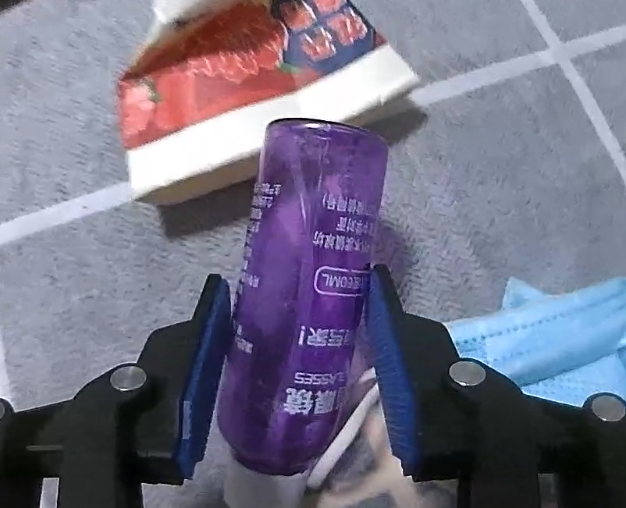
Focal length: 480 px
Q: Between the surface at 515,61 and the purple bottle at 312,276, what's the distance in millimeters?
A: 135 millimetres
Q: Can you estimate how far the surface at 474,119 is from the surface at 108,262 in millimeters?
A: 139 millimetres
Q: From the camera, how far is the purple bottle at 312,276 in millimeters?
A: 107 millimetres
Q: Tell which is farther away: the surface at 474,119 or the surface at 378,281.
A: The surface at 474,119
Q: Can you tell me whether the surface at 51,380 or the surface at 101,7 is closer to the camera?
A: The surface at 51,380
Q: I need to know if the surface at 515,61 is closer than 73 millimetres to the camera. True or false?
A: False
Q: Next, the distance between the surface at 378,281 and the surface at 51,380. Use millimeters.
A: 110 millimetres
